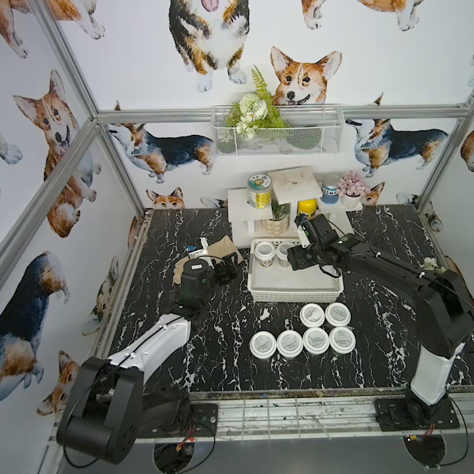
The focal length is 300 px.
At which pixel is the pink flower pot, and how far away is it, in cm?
(352, 187), 93.8 cm
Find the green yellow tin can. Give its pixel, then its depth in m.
(259, 185), 0.966 m
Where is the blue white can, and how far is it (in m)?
(330, 183), 0.977 m
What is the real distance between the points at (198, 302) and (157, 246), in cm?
53.7
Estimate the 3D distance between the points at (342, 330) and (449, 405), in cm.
31.9
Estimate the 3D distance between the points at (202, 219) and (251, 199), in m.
0.308
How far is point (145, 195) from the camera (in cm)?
121.7
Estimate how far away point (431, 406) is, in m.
0.637
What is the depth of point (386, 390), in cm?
81.9
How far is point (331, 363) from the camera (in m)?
0.843
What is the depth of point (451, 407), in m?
0.764
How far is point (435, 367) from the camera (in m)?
0.569
